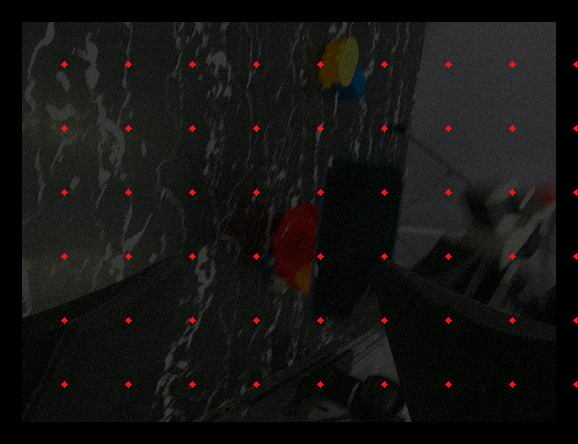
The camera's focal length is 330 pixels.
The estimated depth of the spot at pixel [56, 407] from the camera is 6.9 centimeters.
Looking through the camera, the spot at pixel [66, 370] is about 6.9 centimeters away.
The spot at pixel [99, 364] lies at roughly 8.1 centimeters from the camera.
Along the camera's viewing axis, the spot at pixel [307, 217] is 39.3 centimeters out.
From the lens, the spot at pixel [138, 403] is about 10.4 centimeters away.
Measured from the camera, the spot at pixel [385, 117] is 63.9 centimeters away.
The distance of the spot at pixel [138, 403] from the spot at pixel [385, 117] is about 64.8 centimeters.
